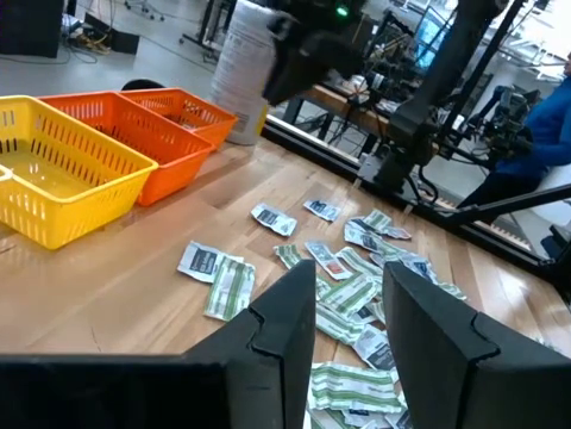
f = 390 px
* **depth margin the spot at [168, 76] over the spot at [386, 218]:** 361 cm
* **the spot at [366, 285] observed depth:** 42 cm
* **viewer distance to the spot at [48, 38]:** 335 cm
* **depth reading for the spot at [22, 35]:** 317 cm
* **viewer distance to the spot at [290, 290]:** 8 cm
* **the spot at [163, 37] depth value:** 552 cm
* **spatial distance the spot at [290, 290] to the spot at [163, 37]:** 620 cm
